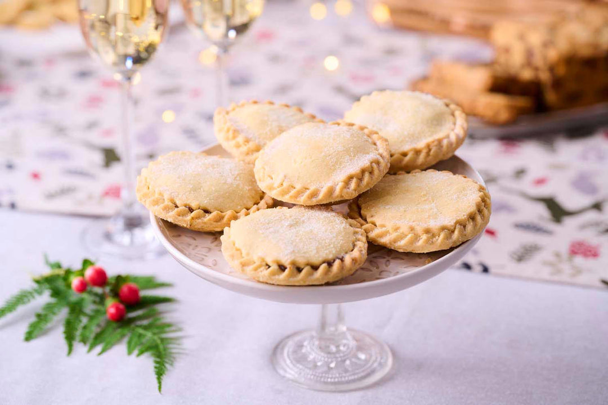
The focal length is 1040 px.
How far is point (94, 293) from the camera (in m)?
0.791
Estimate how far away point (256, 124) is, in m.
0.704
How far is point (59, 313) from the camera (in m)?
0.780
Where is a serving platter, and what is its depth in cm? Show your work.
Position in the image: (344, 289)
Edges: (179, 260), (478, 238)
Size in the image = sqrt((478 - 179)**2 + (260 - 238)**2) = 300 px
Actual size ~ 17.7 cm
Distance = focal length * actual size / size in the image = 1040 * 17.7 / 300 = 61.4 cm
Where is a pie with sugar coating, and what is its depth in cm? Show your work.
Position in the image: (295, 246)
Edges: (222, 244), (366, 247)
Size in the image = sqrt((366 - 222)**2 + (247 - 244)**2) = 144 px
Actual size ~ 8.3 cm
Distance = focal length * actual size / size in the image = 1040 * 8.3 / 144 = 59.9 cm
